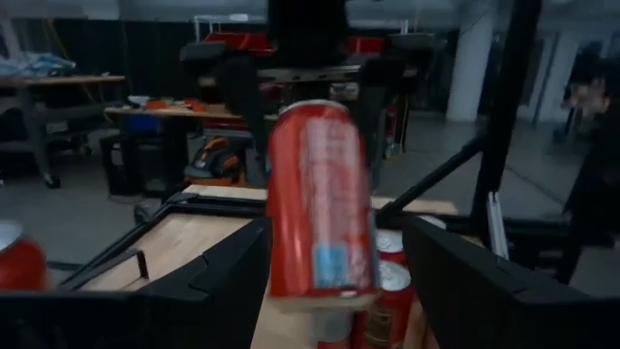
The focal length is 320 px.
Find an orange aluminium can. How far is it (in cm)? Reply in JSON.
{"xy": [324, 266], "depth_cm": 16.4}
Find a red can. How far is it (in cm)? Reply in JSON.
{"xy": [22, 257], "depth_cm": 15.3}
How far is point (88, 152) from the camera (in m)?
3.69
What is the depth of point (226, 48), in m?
0.23
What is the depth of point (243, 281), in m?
0.07
